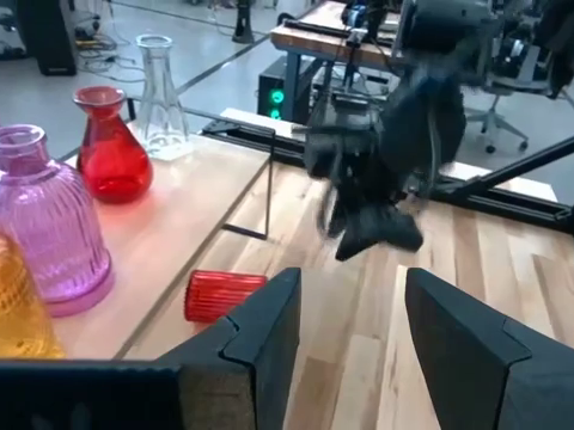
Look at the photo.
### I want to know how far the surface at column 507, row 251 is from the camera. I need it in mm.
618

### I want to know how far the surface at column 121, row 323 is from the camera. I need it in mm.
293

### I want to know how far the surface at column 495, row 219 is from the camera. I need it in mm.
689

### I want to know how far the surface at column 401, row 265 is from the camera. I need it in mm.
570

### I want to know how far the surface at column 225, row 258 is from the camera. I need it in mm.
558

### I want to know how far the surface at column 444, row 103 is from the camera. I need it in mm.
269

